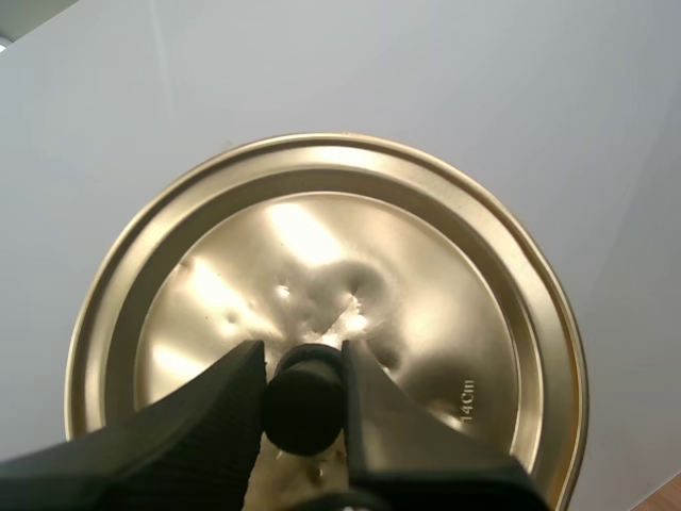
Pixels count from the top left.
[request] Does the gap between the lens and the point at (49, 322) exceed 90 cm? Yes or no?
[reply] No.
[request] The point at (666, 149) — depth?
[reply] Roughly 43.3 cm.
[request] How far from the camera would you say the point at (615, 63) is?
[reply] Roughly 40.4 cm.
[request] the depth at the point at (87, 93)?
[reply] Roughly 41.5 cm.
